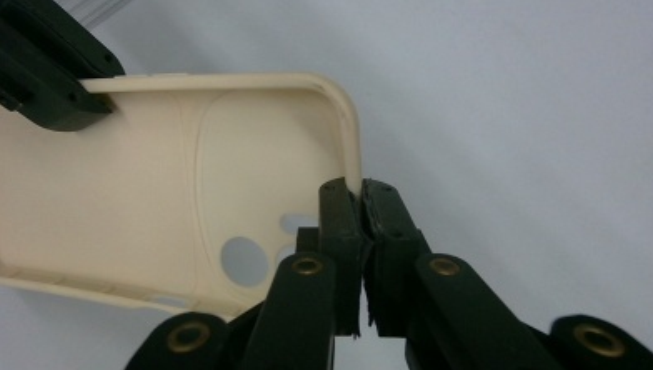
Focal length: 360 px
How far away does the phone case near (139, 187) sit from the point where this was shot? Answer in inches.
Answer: 4.4
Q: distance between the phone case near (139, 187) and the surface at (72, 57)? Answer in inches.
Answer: 1.8
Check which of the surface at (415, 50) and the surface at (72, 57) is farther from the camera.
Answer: surface at (415, 50)
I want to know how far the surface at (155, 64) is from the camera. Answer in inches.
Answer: 8.9
